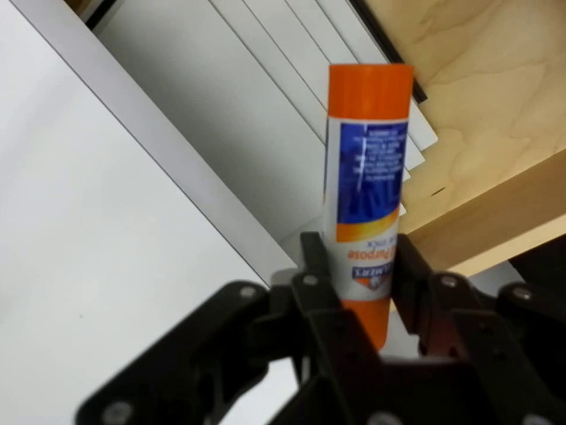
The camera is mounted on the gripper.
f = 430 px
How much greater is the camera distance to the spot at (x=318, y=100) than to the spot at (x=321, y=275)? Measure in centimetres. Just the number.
20.5

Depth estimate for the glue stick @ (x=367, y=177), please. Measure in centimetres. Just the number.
13.2

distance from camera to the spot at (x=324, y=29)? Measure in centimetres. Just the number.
31.5

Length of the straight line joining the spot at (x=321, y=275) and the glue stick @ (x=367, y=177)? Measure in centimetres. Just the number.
3.3

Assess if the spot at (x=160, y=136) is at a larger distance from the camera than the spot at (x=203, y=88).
No

